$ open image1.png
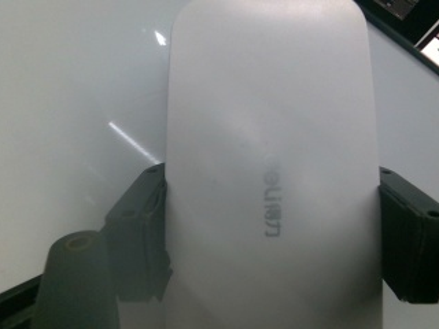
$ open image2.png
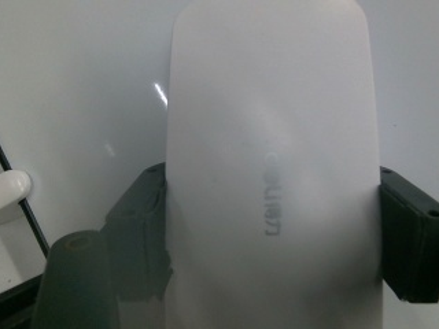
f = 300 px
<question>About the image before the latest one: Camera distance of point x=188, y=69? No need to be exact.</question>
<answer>9 cm</answer>
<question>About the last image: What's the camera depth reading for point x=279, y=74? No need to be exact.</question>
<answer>8 cm</answer>
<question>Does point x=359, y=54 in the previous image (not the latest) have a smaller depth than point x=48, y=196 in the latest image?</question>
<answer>yes</answer>
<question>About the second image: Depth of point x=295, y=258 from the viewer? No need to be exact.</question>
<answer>8 cm</answer>
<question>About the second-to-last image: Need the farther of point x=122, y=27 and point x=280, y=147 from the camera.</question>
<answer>point x=122, y=27</answer>
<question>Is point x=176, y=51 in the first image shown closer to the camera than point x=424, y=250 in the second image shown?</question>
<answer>no</answer>
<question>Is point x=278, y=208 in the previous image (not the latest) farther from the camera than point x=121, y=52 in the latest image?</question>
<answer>no</answer>
